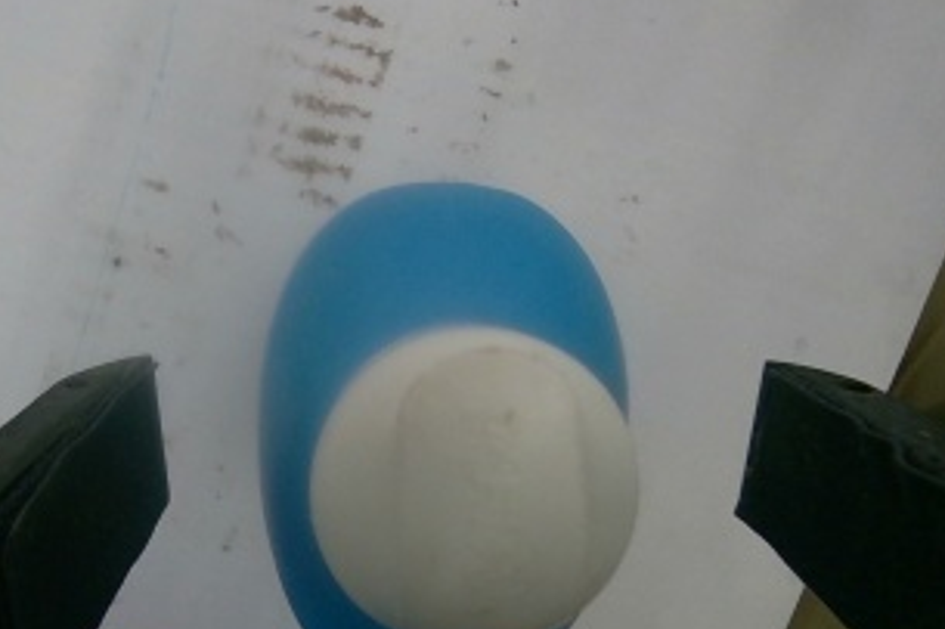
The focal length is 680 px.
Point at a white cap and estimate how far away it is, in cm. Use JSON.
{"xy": [472, 469], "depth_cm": 5.7}
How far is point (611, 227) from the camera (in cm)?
24.9
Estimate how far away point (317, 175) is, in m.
0.245
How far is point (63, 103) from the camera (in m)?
0.242
